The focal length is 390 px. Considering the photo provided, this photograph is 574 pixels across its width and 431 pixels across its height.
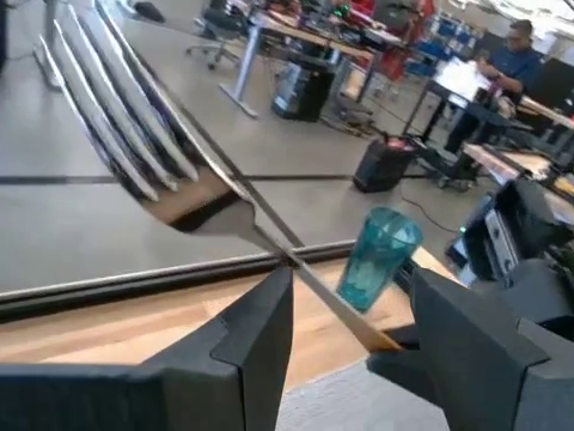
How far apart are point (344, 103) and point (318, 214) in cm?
226.1

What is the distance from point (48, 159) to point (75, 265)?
83.0 cm

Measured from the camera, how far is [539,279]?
0.508 feet

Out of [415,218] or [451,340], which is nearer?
[451,340]

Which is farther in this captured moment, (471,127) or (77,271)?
(471,127)

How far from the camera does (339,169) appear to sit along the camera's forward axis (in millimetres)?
3348

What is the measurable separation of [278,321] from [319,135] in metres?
3.933

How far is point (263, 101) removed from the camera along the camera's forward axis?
4019 millimetres

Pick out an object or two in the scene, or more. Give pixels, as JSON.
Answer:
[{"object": "orange-handled fork", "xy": [171, 156]}]

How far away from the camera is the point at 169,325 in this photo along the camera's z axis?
1.574 ft

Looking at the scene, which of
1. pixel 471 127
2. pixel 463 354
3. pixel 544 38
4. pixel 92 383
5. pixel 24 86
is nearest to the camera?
pixel 92 383

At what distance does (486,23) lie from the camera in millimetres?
4017

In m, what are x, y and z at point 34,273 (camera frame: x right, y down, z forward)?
(-0.936, 0.216, 1.504)

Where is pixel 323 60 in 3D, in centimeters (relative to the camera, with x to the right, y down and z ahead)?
(36.0, -150.6, 375.6)

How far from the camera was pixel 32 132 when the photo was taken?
90.20 inches

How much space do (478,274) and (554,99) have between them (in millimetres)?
4521

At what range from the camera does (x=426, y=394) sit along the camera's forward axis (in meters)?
0.147

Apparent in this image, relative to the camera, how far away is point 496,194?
0.210 m
